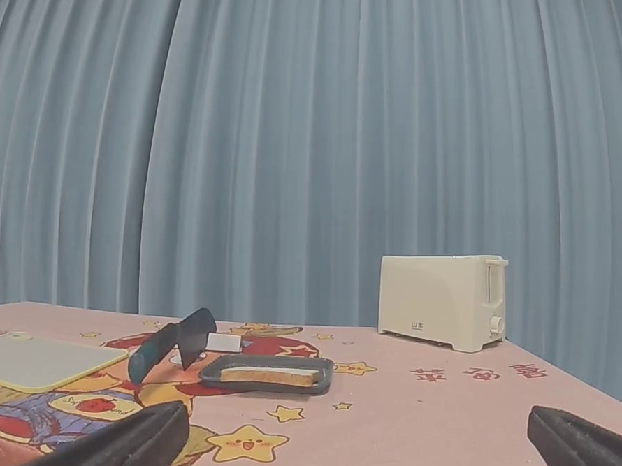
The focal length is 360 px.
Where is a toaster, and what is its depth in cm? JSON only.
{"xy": [442, 297], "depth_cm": 60.2}
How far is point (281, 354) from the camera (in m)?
0.537
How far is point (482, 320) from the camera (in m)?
0.574
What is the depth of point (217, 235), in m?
1.287
